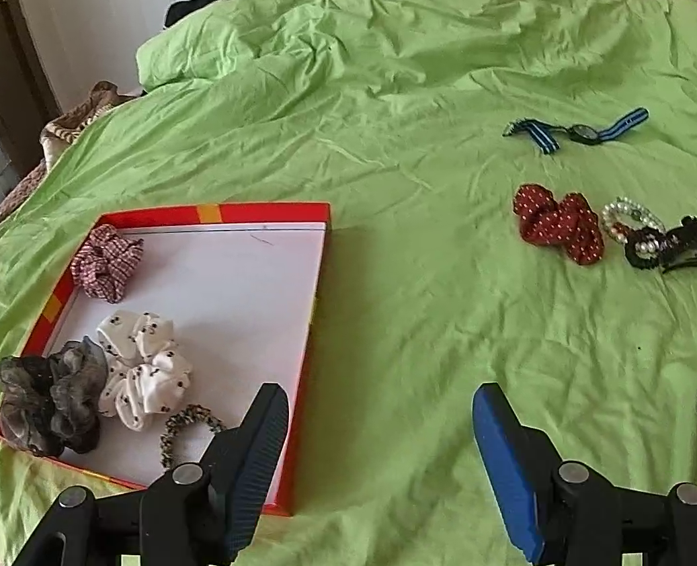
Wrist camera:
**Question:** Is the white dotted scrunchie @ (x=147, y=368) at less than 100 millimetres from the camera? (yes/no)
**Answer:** No.

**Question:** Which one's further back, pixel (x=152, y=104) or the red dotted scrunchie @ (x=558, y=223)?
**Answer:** Pixel (x=152, y=104).

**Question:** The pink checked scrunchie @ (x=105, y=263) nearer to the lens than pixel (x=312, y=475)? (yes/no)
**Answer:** No.

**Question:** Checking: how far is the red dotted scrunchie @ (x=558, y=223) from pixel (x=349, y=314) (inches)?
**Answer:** 7.7 inches.

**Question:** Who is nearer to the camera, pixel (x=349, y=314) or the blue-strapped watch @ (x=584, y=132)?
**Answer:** Pixel (x=349, y=314).

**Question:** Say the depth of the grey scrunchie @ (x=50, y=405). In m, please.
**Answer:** 0.229 metres.

